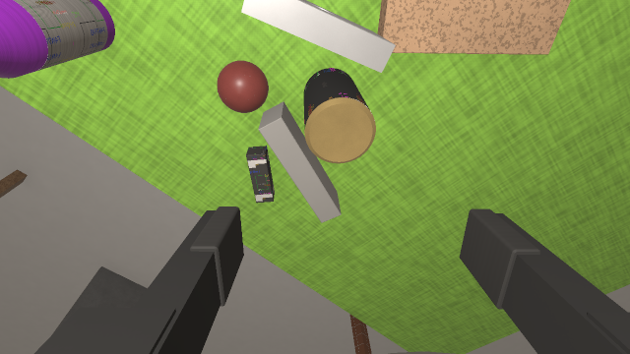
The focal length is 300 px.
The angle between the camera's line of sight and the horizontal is 57°.
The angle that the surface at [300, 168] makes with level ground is 0°.
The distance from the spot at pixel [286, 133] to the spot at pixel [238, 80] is 7.6 centimeters.
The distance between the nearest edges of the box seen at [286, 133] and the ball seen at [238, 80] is 1.4 centimeters.
